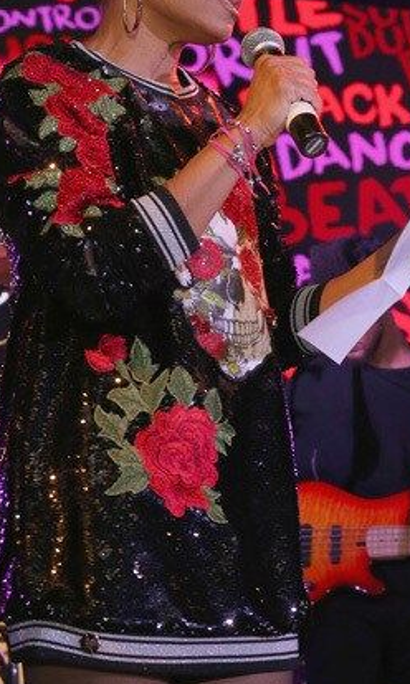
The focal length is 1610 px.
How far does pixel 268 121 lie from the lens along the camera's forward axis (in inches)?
72.8

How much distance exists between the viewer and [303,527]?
173 inches

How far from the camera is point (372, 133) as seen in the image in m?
6.58

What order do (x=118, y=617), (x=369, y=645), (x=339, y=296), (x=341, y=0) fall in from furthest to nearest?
(x=341, y=0), (x=369, y=645), (x=339, y=296), (x=118, y=617)

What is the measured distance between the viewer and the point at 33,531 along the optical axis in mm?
1764

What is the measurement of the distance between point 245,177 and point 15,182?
284 mm

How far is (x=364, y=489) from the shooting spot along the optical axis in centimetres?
448

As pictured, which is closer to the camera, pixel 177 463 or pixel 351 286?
pixel 177 463

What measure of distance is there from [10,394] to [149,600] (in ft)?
0.96

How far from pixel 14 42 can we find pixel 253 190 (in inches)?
175

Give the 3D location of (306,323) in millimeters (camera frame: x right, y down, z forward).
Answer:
(131, -25, 2083)

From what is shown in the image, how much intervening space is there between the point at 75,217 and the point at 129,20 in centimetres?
33

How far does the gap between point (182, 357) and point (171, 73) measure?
16.1 inches

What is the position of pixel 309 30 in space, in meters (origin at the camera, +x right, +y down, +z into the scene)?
(0.43, -1.27, 6.57)

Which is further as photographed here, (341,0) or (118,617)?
(341,0)

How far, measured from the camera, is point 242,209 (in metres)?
1.99

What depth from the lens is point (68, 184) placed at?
1800 mm

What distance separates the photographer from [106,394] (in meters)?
1.79

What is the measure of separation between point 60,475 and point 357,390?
2.83 m

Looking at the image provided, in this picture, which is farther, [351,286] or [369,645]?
[369,645]

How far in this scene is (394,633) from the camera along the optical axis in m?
4.28

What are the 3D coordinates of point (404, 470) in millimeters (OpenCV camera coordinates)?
(555, 357, 4498)

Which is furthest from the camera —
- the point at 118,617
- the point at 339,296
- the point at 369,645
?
the point at 369,645
